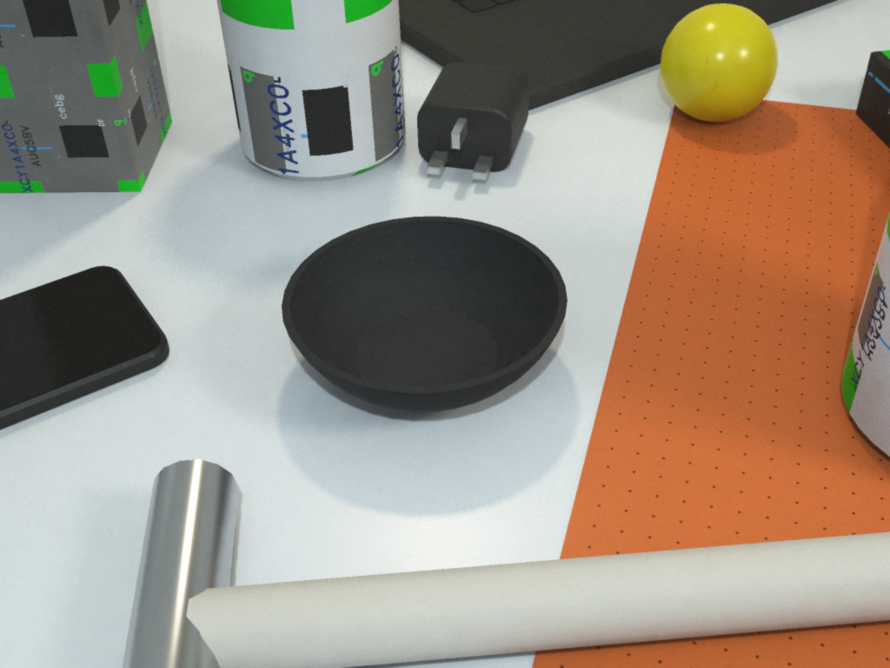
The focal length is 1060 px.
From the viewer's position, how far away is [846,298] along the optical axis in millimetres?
427

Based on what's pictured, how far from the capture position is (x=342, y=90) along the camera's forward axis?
473 mm

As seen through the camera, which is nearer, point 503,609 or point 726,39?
point 503,609

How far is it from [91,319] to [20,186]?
0.123 m

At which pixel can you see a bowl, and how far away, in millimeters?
[424, 311], 422 millimeters

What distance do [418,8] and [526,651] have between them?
1.434 ft

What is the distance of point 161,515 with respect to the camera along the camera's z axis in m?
0.316

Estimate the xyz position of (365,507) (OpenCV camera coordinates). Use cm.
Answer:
(-2.6, 5.7, 35.0)

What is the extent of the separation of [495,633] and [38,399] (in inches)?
7.66

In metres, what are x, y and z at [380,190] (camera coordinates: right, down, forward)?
(-0.030, -0.068, 0.499)

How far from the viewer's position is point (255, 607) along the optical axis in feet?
0.951

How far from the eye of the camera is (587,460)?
0.363 meters

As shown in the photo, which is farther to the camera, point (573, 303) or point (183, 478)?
point (573, 303)

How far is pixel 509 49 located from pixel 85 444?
32.9 cm

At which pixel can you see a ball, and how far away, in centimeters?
[719,62], 50.0 centimeters

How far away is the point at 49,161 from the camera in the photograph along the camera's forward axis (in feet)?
1.614

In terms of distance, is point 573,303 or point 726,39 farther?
point 726,39

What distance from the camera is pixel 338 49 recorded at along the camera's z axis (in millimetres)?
460

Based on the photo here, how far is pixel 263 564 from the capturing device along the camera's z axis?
1.093ft
